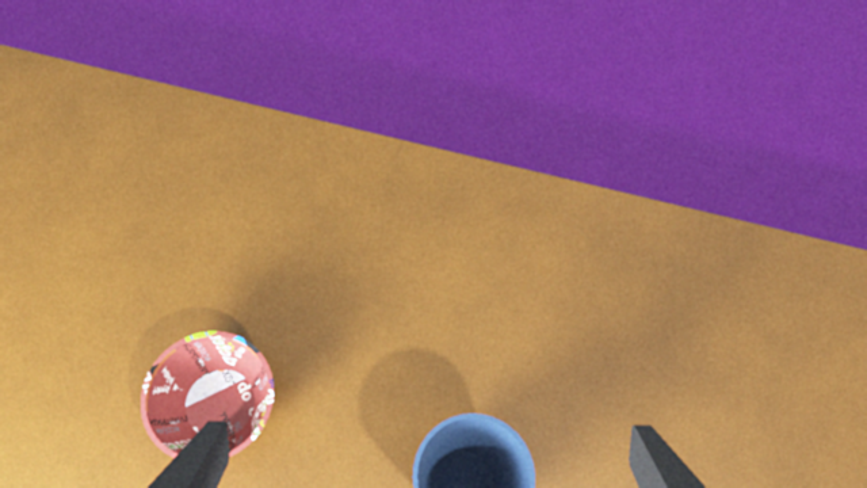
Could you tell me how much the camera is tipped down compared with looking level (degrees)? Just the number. 69
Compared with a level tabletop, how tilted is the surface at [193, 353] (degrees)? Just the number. 67
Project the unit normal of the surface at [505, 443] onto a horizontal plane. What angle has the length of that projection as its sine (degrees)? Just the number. 83
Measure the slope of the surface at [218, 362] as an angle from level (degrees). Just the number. 58
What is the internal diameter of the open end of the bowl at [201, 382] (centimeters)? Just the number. 9
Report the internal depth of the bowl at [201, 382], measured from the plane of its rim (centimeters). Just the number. 4
